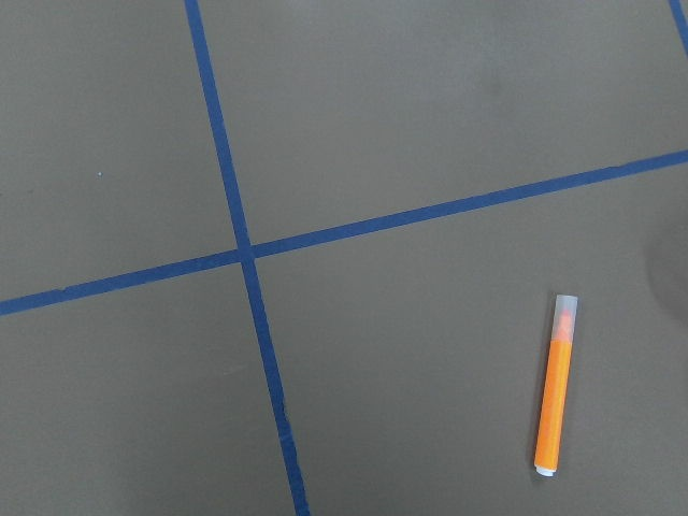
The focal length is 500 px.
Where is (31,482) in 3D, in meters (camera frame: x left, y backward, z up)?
(0.223, -0.354, -0.159)

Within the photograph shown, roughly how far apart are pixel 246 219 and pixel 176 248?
0.056 meters

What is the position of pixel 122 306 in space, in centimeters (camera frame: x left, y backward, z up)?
(16.4, -36.9, -3.5)

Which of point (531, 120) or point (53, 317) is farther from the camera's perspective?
point (531, 120)

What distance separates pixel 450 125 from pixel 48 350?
0.350m

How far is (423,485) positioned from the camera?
37.1 cm

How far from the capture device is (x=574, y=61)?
0.414 meters

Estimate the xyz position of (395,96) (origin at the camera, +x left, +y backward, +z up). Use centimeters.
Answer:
(-4.1, -40.0, 13.2)

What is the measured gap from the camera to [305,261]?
38.2 centimetres

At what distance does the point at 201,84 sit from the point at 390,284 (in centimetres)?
21.5

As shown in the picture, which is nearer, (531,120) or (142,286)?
(142,286)

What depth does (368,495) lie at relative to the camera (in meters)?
0.368

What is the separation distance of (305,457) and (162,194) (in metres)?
0.225

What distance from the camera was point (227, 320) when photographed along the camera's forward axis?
1.225 feet

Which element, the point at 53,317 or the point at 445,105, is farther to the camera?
the point at 445,105

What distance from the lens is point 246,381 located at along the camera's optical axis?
14.56 inches

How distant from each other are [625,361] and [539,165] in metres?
0.169

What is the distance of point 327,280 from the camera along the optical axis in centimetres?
38.2

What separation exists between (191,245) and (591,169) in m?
0.324

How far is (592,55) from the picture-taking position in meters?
0.416

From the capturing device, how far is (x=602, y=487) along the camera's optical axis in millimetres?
380
